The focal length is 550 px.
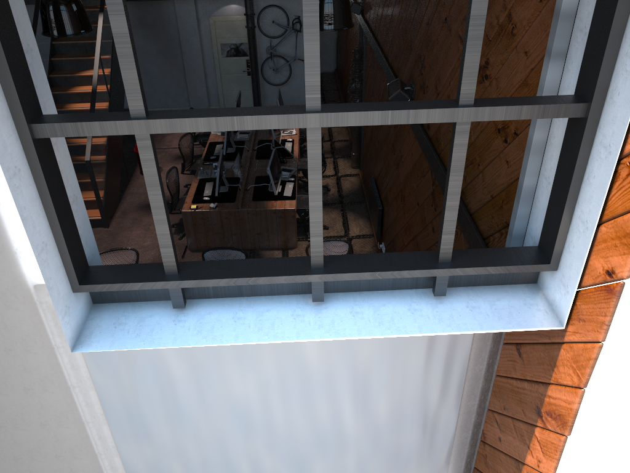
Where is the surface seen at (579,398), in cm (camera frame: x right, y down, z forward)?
(123, 75, 254)

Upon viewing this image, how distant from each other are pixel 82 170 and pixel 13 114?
807cm

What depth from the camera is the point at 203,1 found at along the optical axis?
40.8 feet

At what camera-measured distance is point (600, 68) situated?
6.91ft

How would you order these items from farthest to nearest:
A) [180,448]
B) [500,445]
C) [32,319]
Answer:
[180,448] → [500,445] → [32,319]

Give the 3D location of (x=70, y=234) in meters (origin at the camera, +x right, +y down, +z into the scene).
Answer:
(-1.12, -0.01, 2.49)

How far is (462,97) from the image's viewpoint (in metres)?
2.20

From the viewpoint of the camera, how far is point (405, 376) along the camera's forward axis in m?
3.61

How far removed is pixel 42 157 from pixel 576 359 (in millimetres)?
2518

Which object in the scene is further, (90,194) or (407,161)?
(90,194)

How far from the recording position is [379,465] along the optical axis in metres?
4.15

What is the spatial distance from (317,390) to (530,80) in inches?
90.4

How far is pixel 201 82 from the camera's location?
13.3 m

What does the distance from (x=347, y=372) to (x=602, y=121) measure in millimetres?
2138

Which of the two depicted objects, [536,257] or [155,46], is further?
[155,46]

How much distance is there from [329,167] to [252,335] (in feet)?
28.5

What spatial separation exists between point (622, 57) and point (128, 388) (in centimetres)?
326

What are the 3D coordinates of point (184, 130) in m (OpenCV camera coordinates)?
(-0.53, -0.43, 2.20)

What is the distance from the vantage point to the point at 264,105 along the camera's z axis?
13.7 meters

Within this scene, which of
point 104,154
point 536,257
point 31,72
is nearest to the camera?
point 31,72

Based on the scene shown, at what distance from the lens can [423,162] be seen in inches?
215

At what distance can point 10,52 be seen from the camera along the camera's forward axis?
6.62 feet

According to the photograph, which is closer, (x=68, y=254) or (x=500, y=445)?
(x=68, y=254)
